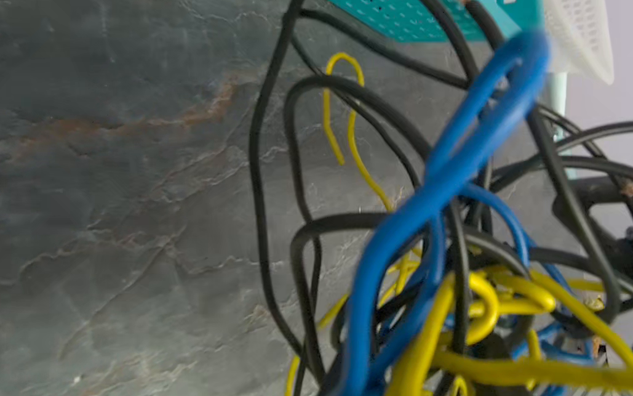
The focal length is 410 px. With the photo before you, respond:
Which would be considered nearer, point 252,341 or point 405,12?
point 252,341

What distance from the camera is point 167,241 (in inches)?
7.62

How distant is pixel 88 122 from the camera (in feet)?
0.578

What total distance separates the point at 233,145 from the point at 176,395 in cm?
9.8

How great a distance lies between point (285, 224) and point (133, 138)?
0.081m

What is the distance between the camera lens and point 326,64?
10.09 inches

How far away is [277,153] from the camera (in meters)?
0.230

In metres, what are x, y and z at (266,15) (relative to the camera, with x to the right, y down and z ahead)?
(-0.026, -0.094, 0.229)

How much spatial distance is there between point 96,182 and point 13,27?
0.056 meters

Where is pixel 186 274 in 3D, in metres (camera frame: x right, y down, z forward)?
(-0.051, 0.028, 0.198)

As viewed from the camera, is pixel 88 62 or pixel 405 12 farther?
pixel 405 12

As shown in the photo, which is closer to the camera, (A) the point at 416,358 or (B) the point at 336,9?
(A) the point at 416,358

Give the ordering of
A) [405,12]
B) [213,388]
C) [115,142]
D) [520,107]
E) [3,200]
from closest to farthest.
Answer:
[520,107] < [3,200] < [115,142] < [213,388] < [405,12]

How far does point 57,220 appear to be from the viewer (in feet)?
0.558

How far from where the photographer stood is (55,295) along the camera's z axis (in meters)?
0.170

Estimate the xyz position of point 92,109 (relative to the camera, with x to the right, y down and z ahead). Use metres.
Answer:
(-0.081, -0.033, 0.177)

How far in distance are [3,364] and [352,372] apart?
131 mm

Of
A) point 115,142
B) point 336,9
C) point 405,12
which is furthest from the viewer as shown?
point 336,9

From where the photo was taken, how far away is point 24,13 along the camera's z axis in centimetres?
16.4

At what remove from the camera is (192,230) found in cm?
20.0

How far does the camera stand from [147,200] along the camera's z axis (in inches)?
7.44

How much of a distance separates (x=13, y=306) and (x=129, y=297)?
33 mm

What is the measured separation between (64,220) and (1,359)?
40mm
